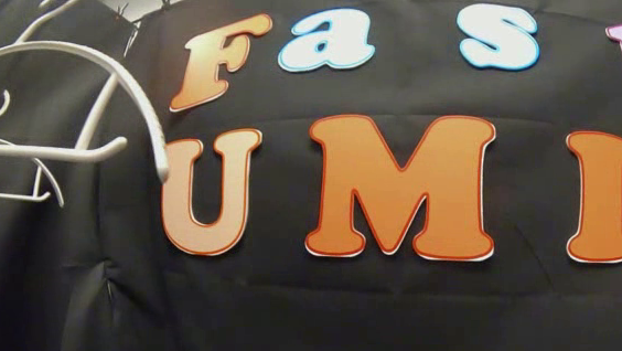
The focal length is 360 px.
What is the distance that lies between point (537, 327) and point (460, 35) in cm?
74.8

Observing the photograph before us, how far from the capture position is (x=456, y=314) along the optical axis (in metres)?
0.56

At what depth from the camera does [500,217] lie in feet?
1.89

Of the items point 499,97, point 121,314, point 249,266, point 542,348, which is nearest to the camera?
point 542,348

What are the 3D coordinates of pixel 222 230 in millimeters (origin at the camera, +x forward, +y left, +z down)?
(772, 202, 128)

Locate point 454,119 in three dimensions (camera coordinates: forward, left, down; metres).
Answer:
(0.648, -0.271, -0.134)

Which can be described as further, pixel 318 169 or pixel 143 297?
pixel 143 297

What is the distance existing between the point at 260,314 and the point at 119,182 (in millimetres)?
589

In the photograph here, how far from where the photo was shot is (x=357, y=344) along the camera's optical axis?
2.017 ft

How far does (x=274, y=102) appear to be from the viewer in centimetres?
80.0

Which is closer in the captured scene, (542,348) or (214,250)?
(542,348)

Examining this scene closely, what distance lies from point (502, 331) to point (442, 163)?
0.38 metres

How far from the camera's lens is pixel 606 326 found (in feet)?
1.48

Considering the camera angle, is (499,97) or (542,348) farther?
(499,97)

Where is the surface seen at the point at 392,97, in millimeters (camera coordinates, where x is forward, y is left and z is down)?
(709, -157, -187)

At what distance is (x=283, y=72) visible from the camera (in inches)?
32.64

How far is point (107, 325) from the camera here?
2.618ft

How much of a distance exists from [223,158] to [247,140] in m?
0.07

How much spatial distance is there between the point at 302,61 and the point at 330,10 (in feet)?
0.72

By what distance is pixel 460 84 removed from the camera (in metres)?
0.68

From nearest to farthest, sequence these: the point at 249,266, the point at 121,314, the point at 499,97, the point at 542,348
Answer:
1. the point at 542,348
2. the point at 499,97
3. the point at 249,266
4. the point at 121,314

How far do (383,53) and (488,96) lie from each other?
261mm

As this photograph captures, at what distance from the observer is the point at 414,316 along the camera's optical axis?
584mm
